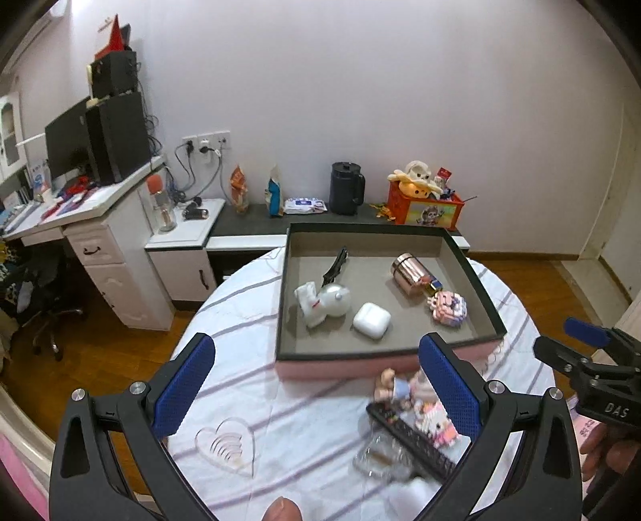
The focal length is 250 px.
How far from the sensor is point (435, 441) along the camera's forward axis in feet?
0.60

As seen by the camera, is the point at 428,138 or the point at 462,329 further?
the point at 428,138

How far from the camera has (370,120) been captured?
0.97 m

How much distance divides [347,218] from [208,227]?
621 millimetres

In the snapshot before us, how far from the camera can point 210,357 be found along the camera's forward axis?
101 millimetres

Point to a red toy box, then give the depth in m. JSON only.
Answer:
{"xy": [424, 206], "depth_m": 0.996}

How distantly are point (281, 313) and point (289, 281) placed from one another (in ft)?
0.27

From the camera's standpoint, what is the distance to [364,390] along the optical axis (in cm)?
24.8

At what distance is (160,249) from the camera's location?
90.2 centimetres

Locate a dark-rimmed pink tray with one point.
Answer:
[384, 349]

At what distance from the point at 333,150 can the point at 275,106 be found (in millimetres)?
335

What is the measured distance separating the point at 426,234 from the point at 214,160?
1.03 metres

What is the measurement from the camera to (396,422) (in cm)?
19.6

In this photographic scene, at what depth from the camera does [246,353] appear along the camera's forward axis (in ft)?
0.91

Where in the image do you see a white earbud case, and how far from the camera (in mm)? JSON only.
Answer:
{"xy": [371, 320], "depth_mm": 293}

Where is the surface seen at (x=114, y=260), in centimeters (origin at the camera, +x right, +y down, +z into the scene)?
(-78.3, -1.2, 73.5)

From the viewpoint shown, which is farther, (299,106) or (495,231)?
(495,231)

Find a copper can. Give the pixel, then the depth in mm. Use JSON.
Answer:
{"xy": [409, 272], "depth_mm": 338}

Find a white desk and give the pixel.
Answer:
(100, 241)

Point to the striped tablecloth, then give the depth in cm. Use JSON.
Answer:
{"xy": [248, 320], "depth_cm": 31.5}

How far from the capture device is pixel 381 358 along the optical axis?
231mm

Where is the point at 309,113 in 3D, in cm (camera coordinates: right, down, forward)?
(-2.2, -65.9, 94.3)
